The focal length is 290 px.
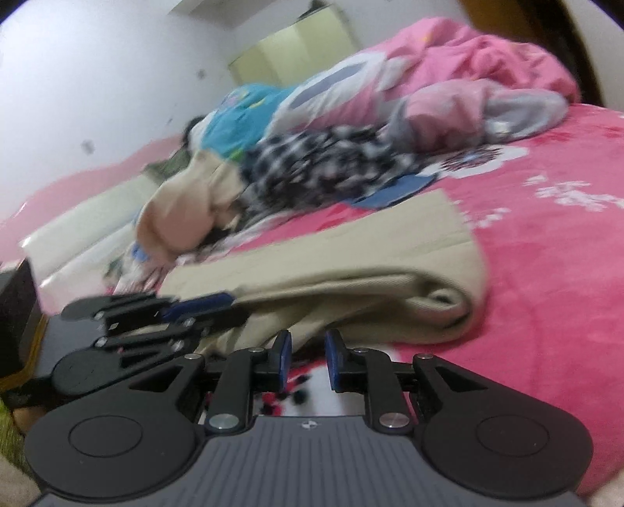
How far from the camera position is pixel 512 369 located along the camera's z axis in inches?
4.16

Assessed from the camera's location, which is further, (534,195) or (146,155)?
(146,155)

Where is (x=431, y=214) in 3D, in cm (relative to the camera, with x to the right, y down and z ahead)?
(10.4, -4.8, 23.9)

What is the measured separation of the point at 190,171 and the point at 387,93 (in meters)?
0.547

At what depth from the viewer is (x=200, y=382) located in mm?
78

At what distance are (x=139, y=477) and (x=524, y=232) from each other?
276 mm

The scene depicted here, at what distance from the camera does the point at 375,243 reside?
0.239 metres

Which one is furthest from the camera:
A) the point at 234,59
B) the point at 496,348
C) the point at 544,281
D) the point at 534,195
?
the point at 234,59

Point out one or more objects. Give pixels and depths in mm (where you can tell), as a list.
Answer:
- tan garment (187, 211): 647 mm
- beige garment (351, 265)

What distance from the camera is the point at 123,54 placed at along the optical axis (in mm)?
1169

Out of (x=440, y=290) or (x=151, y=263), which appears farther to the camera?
(x=151, y=263)

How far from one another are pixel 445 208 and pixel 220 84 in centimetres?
235.4

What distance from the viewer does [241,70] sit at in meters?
2.024

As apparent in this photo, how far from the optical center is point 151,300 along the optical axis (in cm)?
20.7

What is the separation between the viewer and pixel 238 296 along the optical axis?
0.704ft

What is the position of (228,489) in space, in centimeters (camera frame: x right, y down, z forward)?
(-1.4, 3.6, 3.6)

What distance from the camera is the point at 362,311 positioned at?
0.559 feet

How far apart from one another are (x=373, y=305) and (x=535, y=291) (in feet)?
0.346
